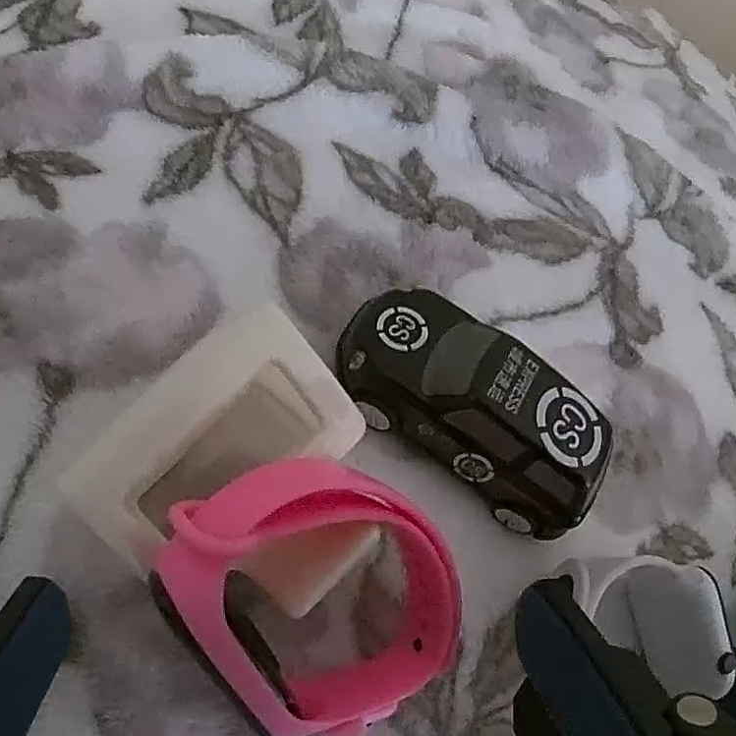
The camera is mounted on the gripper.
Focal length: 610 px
Input: If you index the photo as a matrix with rows counted from the top, does the dark toy car near (428, 372) sit in an earlier row than the pink watch near (287, 497)?
Output: yes
Input: If a robot wrongly reported which side of the pink watch near (287, 497) the dark toy car near (428, 372) is on, what did it report, left or right?
Output: left
Input: If a text caption were centered exactly between the pink watch near (287, 497) and the dark toy car near (428, 372), on which side of the caption would the dark toy car near (428, 372) be: left or right?
Output: right
